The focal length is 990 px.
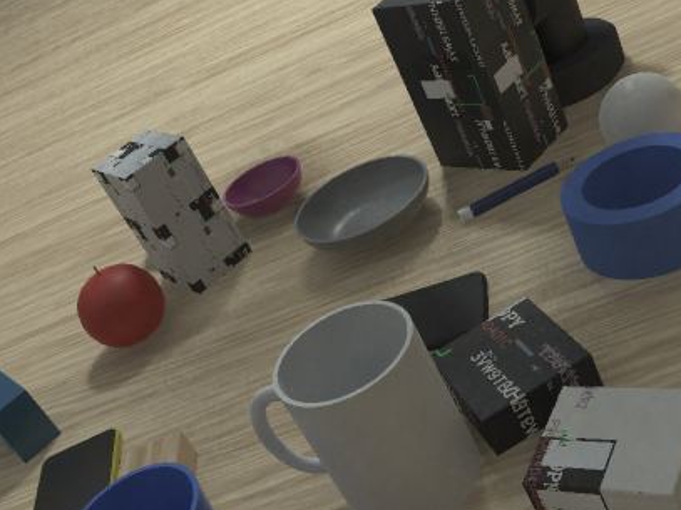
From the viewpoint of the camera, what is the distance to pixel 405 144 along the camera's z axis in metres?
0.998

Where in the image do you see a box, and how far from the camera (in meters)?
(173, 209), 0.899 meters

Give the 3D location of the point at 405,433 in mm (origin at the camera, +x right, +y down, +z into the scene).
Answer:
(36, 98, 539)

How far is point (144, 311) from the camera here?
87.2 cm

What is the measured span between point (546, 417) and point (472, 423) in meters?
0.051

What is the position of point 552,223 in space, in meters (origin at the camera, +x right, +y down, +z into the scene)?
(0.166, -0.025, 0.770)

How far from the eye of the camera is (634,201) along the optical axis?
0.736m

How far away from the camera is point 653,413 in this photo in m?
0.526

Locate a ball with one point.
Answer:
[641,107]

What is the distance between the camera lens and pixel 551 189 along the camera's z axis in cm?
81.0

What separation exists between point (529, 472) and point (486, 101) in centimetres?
38.5

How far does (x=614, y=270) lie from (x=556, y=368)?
0.121 meters

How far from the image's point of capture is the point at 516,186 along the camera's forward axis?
2.688 feet

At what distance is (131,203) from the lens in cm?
90.0

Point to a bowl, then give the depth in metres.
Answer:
(363,204), 0.919 metres

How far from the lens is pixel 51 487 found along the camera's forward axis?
76.2 centimetres
